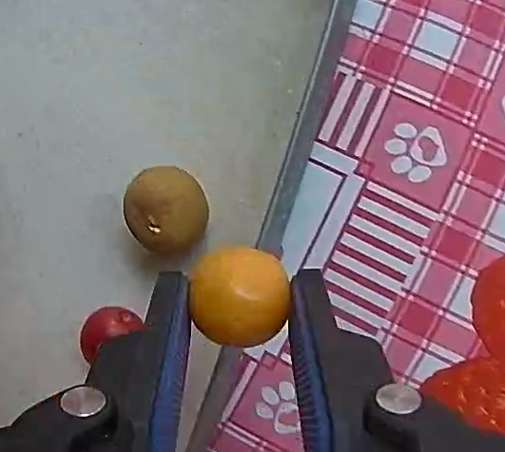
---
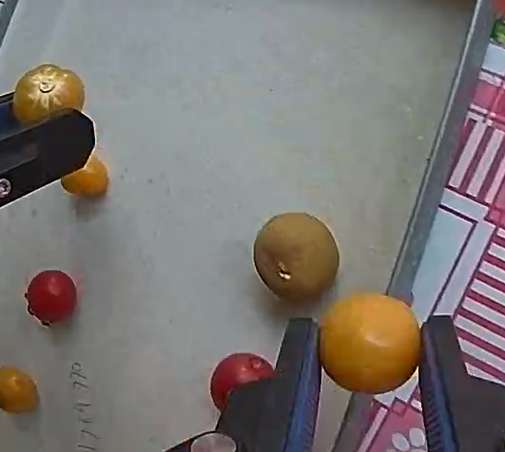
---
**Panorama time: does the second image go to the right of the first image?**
no

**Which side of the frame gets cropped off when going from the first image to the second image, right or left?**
right

